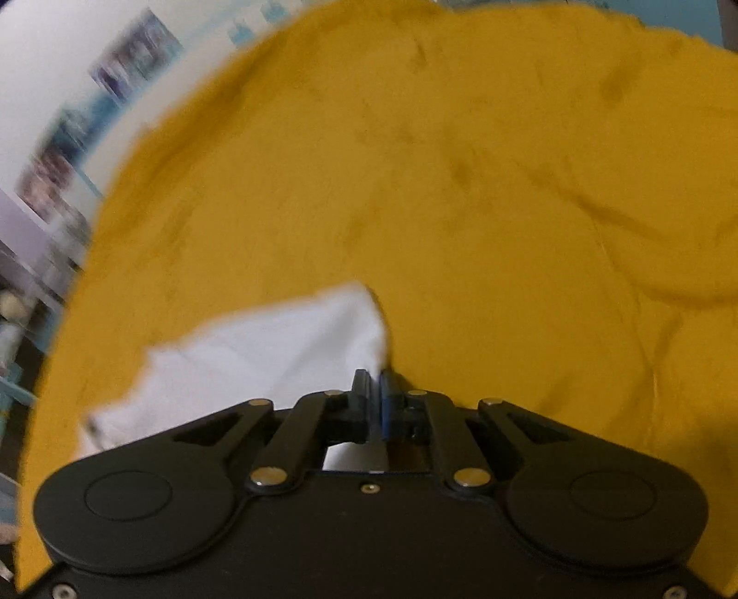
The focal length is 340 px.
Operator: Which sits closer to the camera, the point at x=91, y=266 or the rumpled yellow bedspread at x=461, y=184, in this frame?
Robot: The rumpled yellow bedspread at x=461, y=184
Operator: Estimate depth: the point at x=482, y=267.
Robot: 15.8 cm
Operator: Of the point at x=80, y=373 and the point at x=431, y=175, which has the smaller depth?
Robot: The point at x=431, y=175
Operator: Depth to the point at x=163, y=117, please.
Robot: 112.2 cm
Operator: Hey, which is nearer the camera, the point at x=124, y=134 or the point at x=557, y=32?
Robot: The point at x=557, y=32
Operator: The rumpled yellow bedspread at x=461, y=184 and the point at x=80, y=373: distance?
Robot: 70.9 cm
